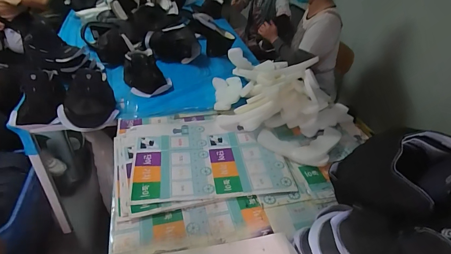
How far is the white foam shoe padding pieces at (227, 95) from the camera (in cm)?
138.0
